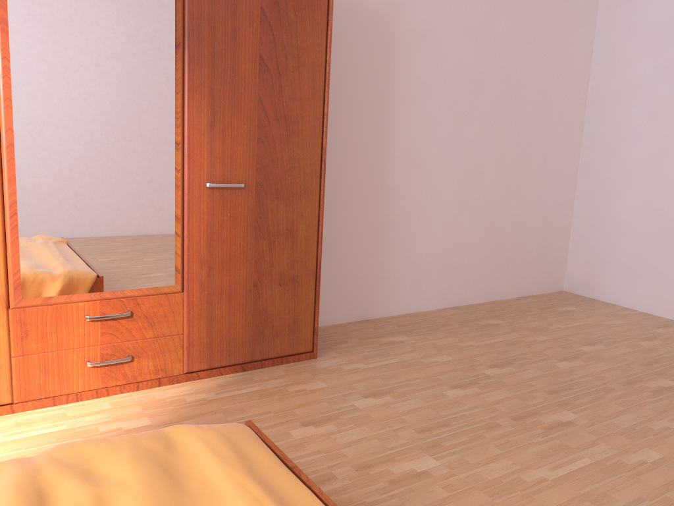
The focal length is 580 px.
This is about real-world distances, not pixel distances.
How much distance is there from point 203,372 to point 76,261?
0.78 m

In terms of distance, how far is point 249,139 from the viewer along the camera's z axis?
104 inches

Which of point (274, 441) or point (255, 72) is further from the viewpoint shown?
point (255, 72)

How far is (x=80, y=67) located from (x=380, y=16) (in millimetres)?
1871

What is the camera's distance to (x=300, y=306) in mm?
2953

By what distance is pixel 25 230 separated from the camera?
2209 mm

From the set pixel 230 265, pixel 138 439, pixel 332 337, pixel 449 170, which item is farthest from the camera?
pixel 449 170

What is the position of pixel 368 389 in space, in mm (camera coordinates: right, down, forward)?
(148, 633, 2706)

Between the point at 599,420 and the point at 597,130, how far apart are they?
281 cm

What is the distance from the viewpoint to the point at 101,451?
1422mm

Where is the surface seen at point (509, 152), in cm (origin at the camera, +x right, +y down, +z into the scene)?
(126, -73, 426)

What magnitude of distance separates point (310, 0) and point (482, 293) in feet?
8.34

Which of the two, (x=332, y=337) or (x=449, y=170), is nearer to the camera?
(x=332, y=337)

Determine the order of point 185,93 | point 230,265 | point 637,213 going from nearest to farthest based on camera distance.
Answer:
point 185,93 → point 230,265 → point 637,213

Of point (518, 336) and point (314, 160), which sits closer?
point (314, 160)

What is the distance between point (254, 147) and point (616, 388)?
6.91 feet

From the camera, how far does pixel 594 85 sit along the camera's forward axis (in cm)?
457

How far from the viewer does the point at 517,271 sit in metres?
4.54

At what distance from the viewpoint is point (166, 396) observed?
8.30 ft

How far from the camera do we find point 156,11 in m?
2.32

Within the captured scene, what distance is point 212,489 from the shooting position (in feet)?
4.35

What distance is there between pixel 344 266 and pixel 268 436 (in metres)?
1.56

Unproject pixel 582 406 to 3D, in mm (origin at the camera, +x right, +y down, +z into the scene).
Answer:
(1115, 694, 2647)
